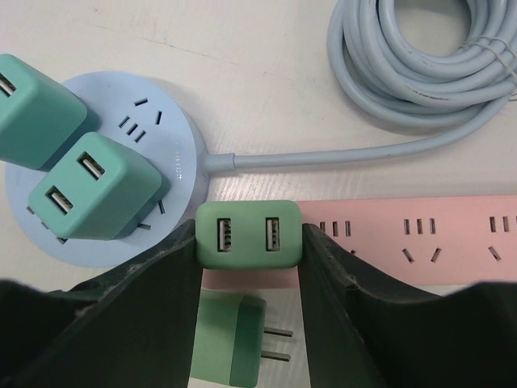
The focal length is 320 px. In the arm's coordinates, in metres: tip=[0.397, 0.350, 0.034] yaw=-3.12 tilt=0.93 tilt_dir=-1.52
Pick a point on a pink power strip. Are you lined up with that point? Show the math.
Pink power strip: at (447, 240)
Spot straight below the gripper: (251, 231)
Offset right in the image ≈ 0.098 m
Offset up in the image ≈ -0.005 m
Image right, in the arm's axes = (cos(yaw), sin(yaw)) = (cos(-3.12), sin(-3.12)) = (-1.000, -0.022)
Image up, in the arm's axes = (-sin(yaw), cos(yaw)) = (0.022, -1.000)
Move = offset right × image right + offset up × image up = 0.098 × (-1.000, -0.022) + (-0.005) × (0.022, -1.000) = (-0.098, 0.003) m
Goal = tip + move = (0.397, 0.350) + (-0.098, 0.003) = (0.299, 0.353) m
Distance to move = √((-0.098)² + 0.003²) = 0.098 m
Lined up (within 0.02 m)? 0.098 ≥ 0.02, so no
